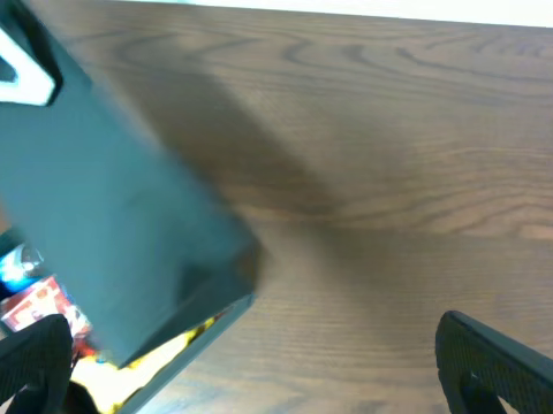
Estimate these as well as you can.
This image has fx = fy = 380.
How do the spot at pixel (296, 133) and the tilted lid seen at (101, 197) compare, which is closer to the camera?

the tilted lid seen at (101, 197)

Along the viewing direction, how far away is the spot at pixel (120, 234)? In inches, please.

6.1 inches

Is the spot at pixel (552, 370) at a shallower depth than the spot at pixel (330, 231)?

yes

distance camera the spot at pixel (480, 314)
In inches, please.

16.4 inches

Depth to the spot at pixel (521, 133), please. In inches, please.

20.4 inches

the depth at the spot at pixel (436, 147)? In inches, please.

19.5 inches

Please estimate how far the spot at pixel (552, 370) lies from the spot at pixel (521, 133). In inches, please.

21.4 inches

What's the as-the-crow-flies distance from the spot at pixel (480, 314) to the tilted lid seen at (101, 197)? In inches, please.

16.2 inches

